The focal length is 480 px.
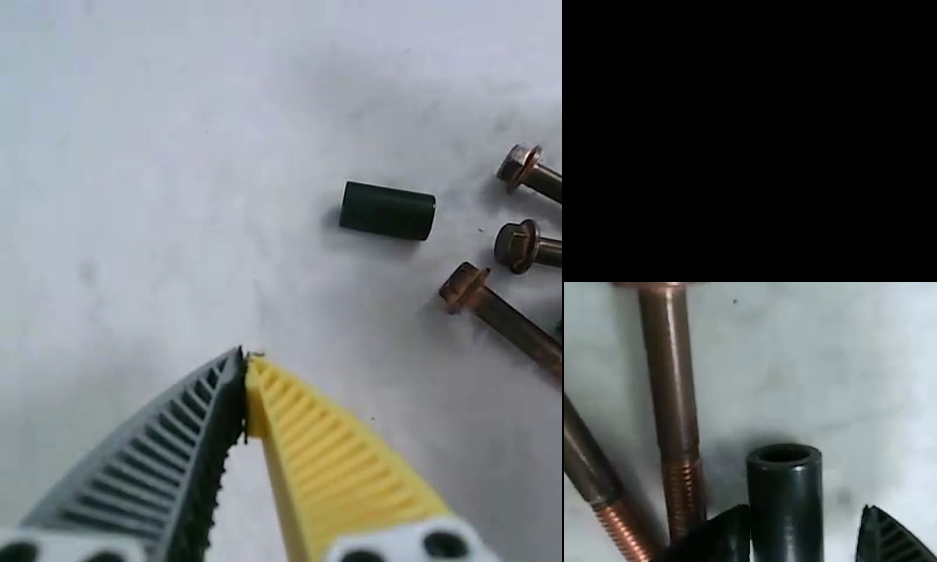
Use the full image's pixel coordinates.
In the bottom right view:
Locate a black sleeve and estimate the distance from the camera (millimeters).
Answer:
[787,505], 109 millimeters

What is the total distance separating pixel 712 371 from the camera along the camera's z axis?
0.112m

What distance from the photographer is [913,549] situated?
105 millimetres

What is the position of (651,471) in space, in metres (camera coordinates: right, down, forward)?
(-0.024, 0.012, 0.118)

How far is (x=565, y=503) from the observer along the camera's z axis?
4.65 inches

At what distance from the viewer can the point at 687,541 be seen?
0.108 metres

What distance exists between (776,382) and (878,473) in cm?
3.4

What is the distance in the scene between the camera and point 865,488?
11.9cm

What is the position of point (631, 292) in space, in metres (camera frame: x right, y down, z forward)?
(-0.026, -0.028, 0.108)

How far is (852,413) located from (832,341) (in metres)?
0.018

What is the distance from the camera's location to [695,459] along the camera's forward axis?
114 millimetres

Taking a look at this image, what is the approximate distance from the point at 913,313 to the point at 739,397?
44 mm

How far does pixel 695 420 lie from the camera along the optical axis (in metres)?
0.112

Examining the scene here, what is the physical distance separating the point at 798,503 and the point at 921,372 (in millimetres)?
42

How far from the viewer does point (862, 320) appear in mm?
111
